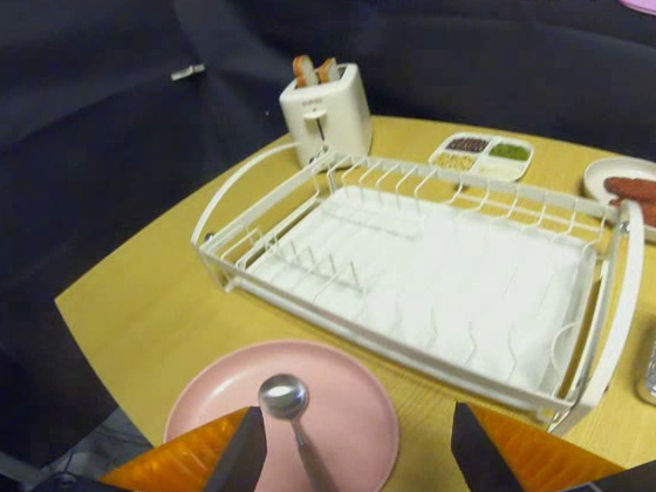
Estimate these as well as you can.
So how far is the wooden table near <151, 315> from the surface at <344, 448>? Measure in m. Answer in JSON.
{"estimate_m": 0.31}
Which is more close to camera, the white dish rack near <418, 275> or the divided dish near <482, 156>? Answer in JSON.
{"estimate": "white dish rack"}
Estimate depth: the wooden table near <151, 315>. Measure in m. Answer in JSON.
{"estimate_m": 0.44}
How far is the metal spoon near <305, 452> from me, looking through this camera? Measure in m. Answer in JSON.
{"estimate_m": 0.26}
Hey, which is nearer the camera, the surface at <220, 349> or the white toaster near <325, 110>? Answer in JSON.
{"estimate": "surface at <220, 349>"}
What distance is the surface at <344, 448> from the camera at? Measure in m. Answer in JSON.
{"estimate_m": 0.26}
